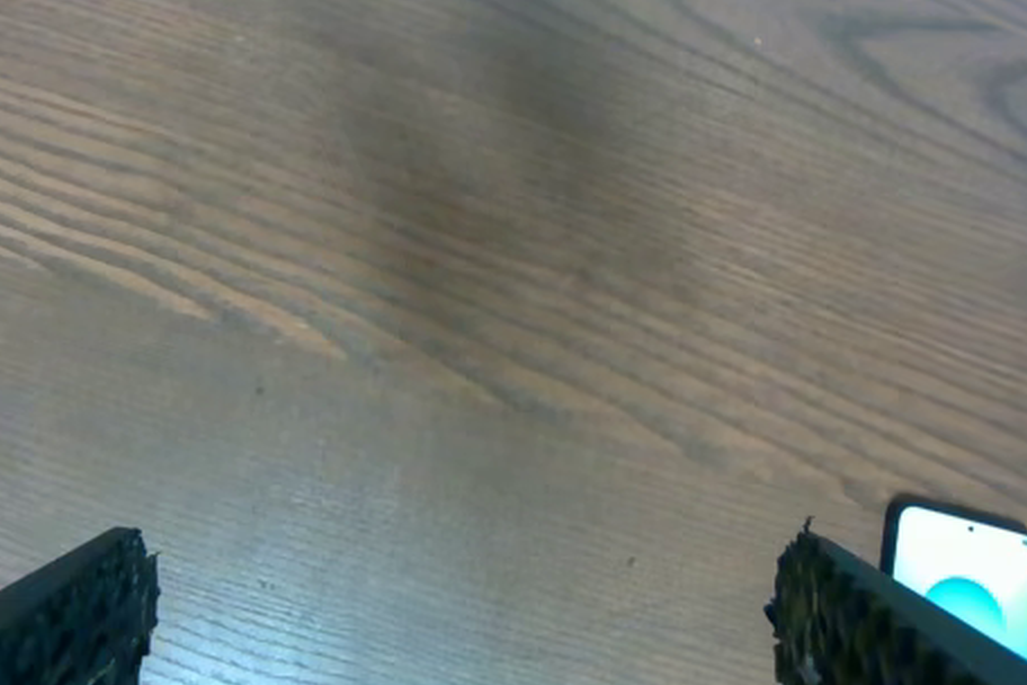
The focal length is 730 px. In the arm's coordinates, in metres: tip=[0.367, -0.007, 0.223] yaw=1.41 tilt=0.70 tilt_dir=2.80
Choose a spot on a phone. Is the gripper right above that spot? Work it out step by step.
Phone: at (958, 553)
Going straight down, the gripper lands at: (386, 512)
Offset right in the picture ~ 0.266 m
Offset up in the picture ~ -0.017 m
Picture right, in the arm's axes = (cos(yaw), sin(yaw)) = (cos(1.41), sin(1.41)) = (0.160, 0.987)
Picture up, in the arm's axes = (-sin(yaw), cos(yaw)) = (-0.987, 0.160)
Move = offset right * picture right + offset up * picture up = 0.266 * (0.160, 0.987) + (-0.017) * (-0.987, 0.160) = (0.059, 0.260) m
Goal = tip + move = (0.367, -0.007) + (0.059, 0.260) = (0.426, 0.253) m
Length of the move = sqrt(0.059**2 + 0.260**2) = 0.267 m
Lined up (within 0.02 m)? 0.267 >= 0.02, so no
